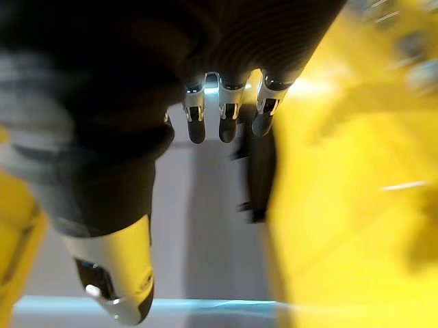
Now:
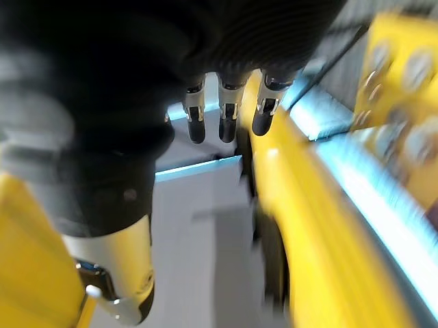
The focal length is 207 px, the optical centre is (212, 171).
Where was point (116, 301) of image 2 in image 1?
on the gripper
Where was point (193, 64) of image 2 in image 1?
on the gripper
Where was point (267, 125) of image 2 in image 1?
on the gripper
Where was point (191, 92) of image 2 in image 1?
on the gripper
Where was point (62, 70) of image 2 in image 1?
on the gripper
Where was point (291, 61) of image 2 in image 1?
on the gripper
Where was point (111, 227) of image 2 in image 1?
on the gripper
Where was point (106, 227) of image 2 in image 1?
on the gripper
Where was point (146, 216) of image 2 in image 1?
on the gripper
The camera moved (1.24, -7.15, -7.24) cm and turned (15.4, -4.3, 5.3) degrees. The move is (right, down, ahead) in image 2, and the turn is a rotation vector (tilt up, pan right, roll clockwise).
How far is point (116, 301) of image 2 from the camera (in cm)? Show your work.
In image 1: it moves with the camera, so can't triangulate
Estimated depth ≈ 11.5 cm
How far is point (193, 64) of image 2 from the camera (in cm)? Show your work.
In image 1: it moves with the camera, so can't triangulate
Estimated depth ≈ 6.4 cm
